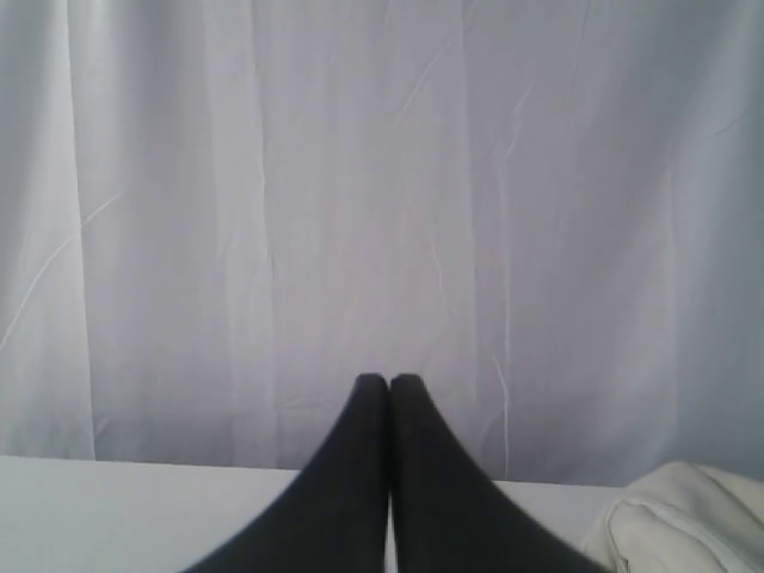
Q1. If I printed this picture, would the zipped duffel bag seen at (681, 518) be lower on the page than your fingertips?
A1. yes

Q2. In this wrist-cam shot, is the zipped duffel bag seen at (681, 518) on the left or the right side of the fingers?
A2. right

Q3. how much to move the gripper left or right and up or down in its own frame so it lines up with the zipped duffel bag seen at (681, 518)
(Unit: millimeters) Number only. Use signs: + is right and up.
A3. 147, -151

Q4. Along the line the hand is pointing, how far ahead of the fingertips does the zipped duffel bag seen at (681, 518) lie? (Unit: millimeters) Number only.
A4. 130

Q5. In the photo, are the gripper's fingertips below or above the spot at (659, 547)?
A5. above

